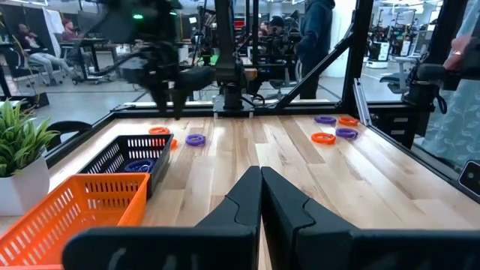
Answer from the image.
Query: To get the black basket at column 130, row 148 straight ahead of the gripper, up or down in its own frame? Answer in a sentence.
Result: For pointing at the black basket at column 130, row 148, the required vertical shift in the gripper frame is down.
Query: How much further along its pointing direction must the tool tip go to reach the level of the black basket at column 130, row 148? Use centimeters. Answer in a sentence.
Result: Ignoring sideways offset, the black basket at column 130, row 148 is ahead of the fingertips along the gripper's axis by 35.3 cm.
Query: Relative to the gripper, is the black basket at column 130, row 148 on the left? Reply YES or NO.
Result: YES.
